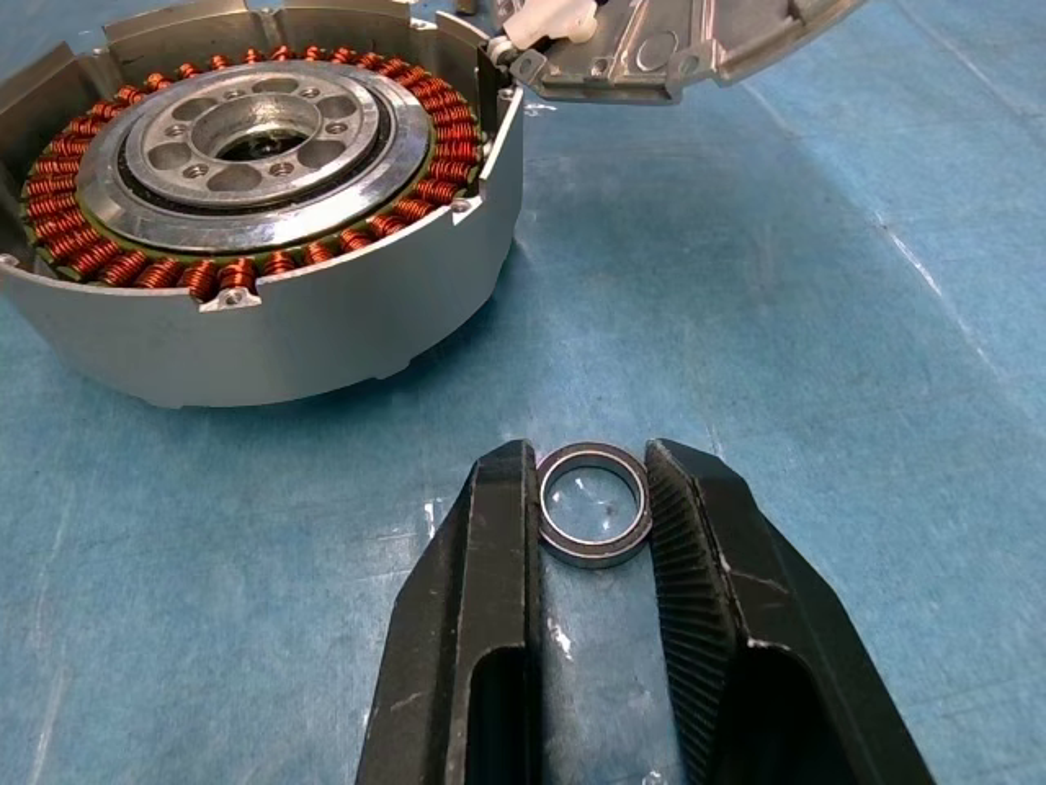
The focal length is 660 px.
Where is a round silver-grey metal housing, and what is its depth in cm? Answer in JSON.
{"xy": [590, 555], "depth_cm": 9.6}
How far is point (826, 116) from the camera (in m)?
0.176
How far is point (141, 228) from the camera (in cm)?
9.9
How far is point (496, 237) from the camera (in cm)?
10.9
